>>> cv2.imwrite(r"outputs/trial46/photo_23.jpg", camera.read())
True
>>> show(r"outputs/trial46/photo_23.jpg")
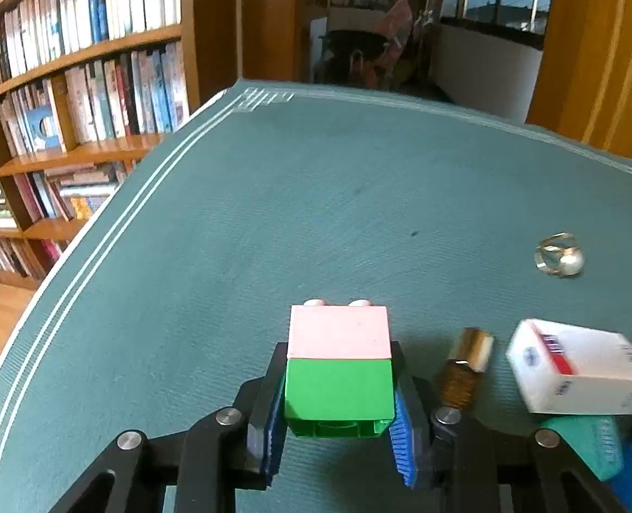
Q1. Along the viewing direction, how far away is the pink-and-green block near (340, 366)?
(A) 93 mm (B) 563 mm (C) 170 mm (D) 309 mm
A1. A

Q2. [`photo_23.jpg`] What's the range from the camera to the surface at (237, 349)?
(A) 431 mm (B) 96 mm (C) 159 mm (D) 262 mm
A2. C

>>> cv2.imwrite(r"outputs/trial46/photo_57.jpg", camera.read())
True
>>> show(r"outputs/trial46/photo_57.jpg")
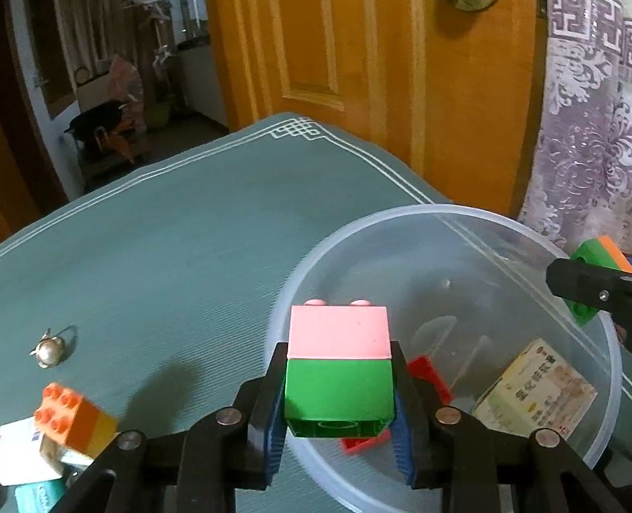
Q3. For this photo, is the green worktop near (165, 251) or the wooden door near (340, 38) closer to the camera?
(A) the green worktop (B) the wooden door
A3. A

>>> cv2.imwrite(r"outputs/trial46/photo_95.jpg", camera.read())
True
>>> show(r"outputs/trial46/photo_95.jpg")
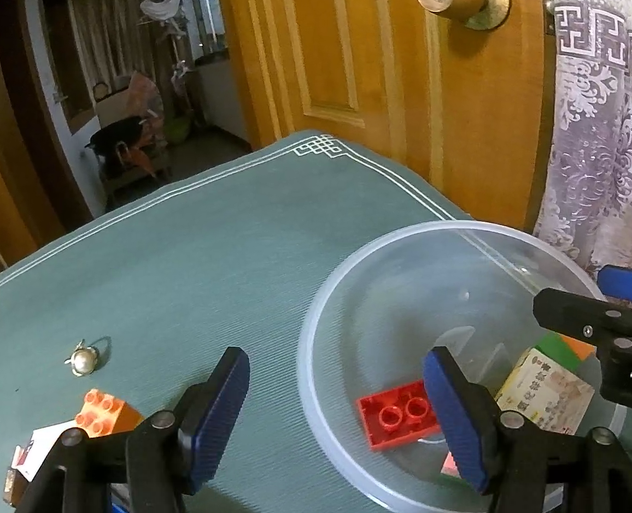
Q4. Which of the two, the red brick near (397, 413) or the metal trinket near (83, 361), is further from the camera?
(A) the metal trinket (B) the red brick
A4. A

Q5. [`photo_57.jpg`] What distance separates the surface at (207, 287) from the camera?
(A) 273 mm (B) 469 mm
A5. A

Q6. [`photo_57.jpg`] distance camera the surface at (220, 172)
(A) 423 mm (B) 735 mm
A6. A

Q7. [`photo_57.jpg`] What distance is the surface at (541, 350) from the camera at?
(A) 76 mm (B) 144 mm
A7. B

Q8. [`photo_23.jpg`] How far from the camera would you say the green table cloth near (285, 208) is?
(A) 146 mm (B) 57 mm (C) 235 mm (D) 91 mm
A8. C

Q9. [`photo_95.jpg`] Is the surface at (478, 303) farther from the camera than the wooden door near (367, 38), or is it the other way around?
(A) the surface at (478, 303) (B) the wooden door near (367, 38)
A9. B

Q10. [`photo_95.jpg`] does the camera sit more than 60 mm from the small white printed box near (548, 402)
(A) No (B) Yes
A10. B

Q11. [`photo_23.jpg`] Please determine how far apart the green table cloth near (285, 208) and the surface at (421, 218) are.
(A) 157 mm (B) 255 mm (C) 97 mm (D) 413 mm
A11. C

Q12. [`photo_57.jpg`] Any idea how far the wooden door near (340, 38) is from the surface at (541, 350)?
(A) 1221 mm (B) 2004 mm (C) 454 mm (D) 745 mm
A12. C

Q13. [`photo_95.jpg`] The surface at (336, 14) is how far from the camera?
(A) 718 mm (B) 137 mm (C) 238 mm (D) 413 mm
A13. D

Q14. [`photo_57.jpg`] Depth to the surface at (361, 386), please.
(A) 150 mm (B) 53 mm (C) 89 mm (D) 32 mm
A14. C

